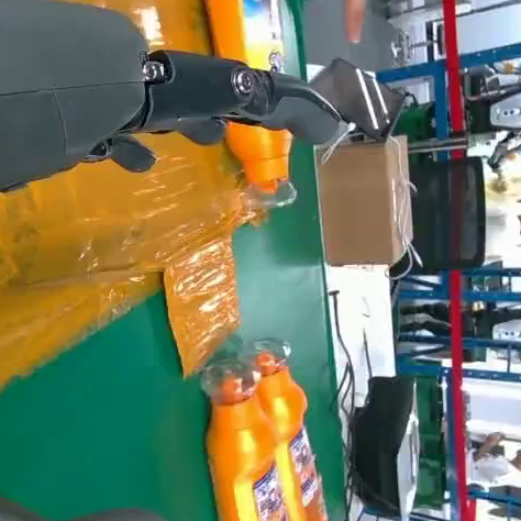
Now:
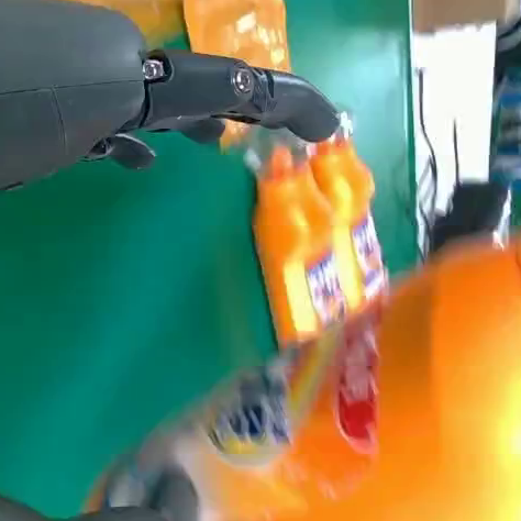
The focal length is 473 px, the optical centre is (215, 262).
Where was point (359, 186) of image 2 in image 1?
[295, 402]
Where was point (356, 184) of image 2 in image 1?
[292, 401]
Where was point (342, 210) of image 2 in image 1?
[281, 426]
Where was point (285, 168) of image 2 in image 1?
[235, 394]
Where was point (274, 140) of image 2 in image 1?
[225, 369]
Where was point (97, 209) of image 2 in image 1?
[81, 445]
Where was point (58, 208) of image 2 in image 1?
[51, 449]
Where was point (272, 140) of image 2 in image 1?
[224, 369]
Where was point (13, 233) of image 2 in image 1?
[11, 477]
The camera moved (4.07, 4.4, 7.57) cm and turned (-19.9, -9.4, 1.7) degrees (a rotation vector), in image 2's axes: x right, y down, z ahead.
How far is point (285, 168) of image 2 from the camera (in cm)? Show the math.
Match in image 1: (235, 394)
Lens distortion: small
With the camera's turn undone = (235, 394) rotated by (19.9, 9.4, -1.7) degrees = (314, 225)
Disparity in y = 225 - 168 = 57 px
Pixels from centre = 225 - 262 = -37 px
Depth = (focal length * move down - pixels from centre * move ahead) / disparity = (473 * 4.4 - (-37) * 7.57) / 57 = (2081.2 - (-280.09)) / 57 = 2361.29 / 57 = 41.4 cm
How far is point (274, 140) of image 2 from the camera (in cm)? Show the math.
Match in image 1: (225, 369)
Lens distortion: small
With the camera's turn undone = (225, 369) rotated by (19.9, 9.4, -1.7) degrees = (304, 201)
Disparity in y = 201 - 140 = 61 px
Pixels from centre = 201 - 262 = -61 px
Depth = (focal length * move down - pixels from centre * move ahead) / disparity = (473 * 4.4 - (-61) * 7.57) / 61 = (2081.2 - (-461.77)) / 61 = 2542.97 / 61 = 41.7 cm
